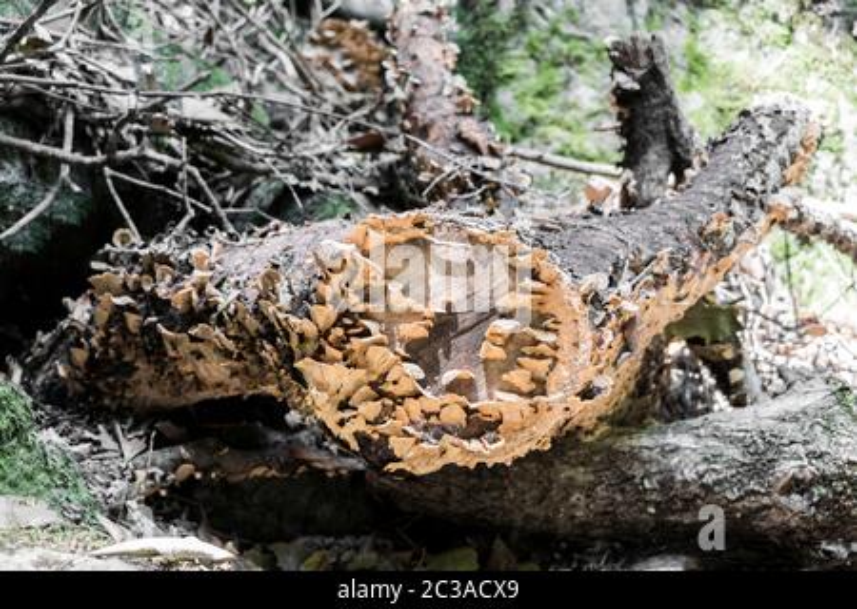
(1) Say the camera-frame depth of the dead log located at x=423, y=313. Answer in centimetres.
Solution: around 146.5 cm
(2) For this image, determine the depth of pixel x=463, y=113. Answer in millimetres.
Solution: around 2143 mm
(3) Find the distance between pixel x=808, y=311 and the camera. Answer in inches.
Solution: around 76.5 in
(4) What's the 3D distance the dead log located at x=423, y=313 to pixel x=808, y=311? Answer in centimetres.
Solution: around 67.7 cm
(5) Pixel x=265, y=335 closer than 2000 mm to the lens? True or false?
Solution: true
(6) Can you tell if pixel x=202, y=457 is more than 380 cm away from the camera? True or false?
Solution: false
